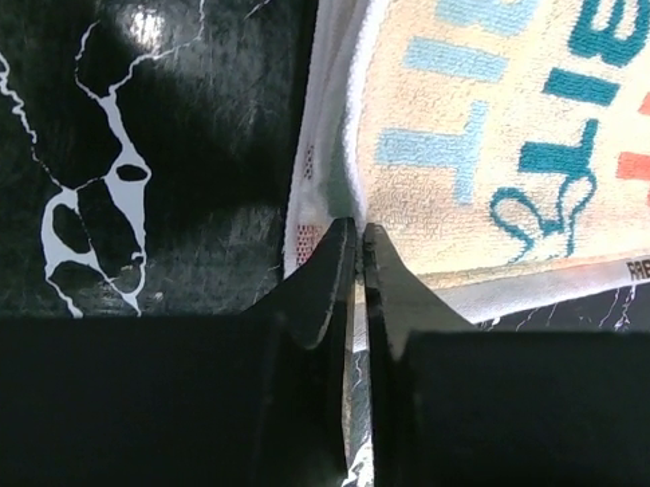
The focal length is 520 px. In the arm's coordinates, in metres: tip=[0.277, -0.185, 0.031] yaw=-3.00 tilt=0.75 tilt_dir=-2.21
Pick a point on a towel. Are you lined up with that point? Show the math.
Towel: pixel (531, 112)
Where the gripper would land if it went straight down: (361, 237)
Gap right in the image ≈ 0.070 m
Gap up in the image ≈ 0.027 m
Image right, in the arm's axes = (cos(yaw), sin(yaw)) = (cos(-3.00), sin(-3.00)) = (-0.990, -0.141)
Image up, in the arm's axes = (-sin(yaw), cos(yaw)) = (0.141, -0.990)
Move = gap right * image right + gap up * image up = 0.070 * (-0.990, -0.141) + 0.027 * (0.141, -0.990) = (-0.065, -0.037) m
Target = tip + move = (0.277, -0.185) + (-0.065, -0.037) = (0.212, -0.222) m
Length of the move = sqrt((-0.065)^2 + (-0.037)^2) = 0.075 m
Lined up (within 0.02 m)? 0.075 >= 0.02, so no
